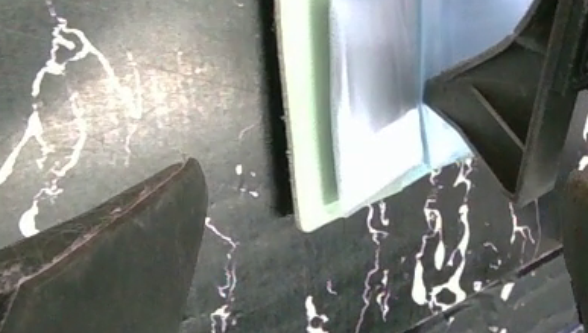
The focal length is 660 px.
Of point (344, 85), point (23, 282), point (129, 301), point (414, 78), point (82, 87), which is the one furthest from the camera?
point (414, 78)

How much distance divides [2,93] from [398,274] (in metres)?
0.20

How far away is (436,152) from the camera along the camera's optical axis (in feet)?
1.03

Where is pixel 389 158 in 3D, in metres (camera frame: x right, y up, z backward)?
(0.044, 0.004, -0.298)

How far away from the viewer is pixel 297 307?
30.0 cm

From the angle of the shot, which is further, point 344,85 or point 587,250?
point 344,85

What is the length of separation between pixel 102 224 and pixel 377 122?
192 millimetres

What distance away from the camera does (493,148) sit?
264 mm

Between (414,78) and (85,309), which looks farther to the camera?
(414,78)

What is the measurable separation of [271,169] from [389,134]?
5.9 centimetres

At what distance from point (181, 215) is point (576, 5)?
0.14 m

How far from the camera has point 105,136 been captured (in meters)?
0.23

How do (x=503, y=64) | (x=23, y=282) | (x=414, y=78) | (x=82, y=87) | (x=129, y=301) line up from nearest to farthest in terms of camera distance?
1. (x=23, y=282)
2. (x=129, y=301)
3. (x=82, y=87)
4. (x=503, y=64)
5. (x=414, y=78)

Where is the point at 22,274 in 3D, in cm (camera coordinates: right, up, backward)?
(-3.4, -1.3, -9.0)

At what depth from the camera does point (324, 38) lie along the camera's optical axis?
266 mm

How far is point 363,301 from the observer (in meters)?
0.32

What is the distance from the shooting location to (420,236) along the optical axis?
331 mm

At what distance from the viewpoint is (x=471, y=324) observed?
0.38 metres

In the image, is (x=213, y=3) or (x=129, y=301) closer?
(x=129, y=301)

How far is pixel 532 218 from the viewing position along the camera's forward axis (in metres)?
0.38

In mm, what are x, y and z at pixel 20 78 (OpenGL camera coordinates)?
(-83, 28, -212)

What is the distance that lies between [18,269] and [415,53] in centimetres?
22.7

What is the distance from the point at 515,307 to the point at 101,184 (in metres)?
0.27
